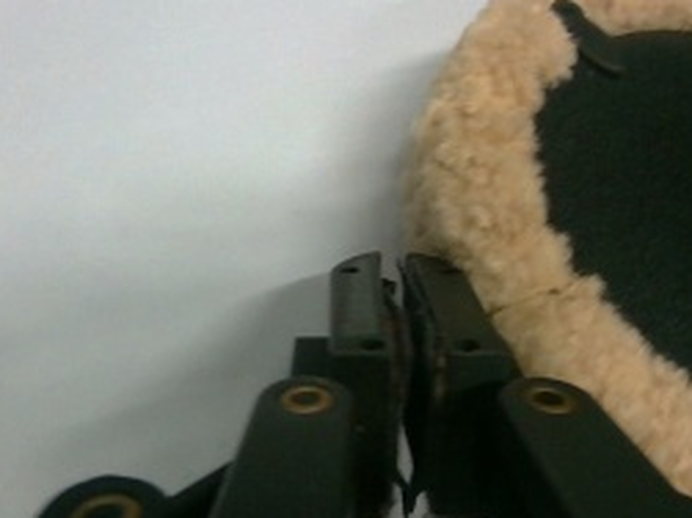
**Question:** From this vantage point, how far off is point <188, 205>? Use m.
**Answer:** 0.122

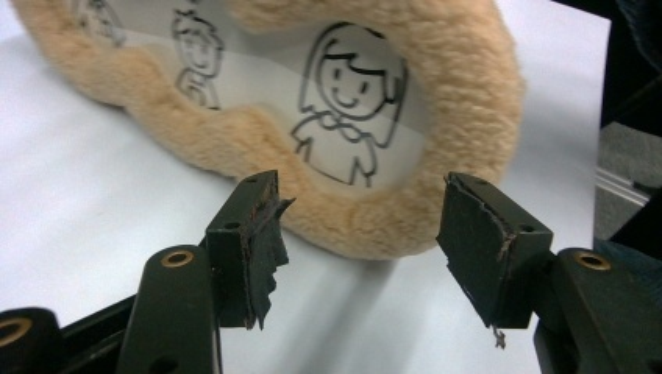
**Question:** From this vantage point, how far off is point <409, 45>? Use m.
**Answer:** 0.100

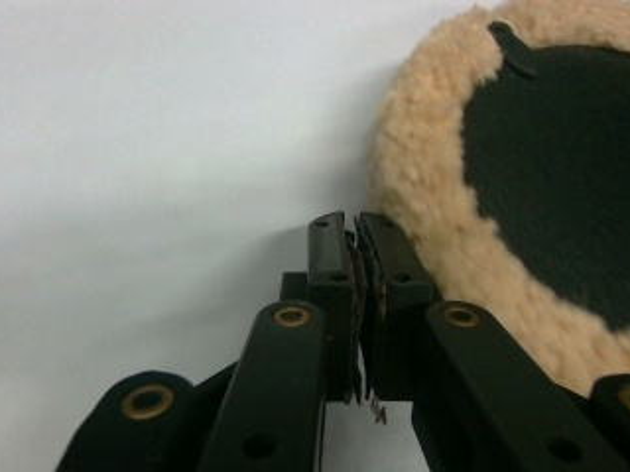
**Question:** From this vantage point, how far off is point <567, 146>? Use m.
**Answer:** 0.125

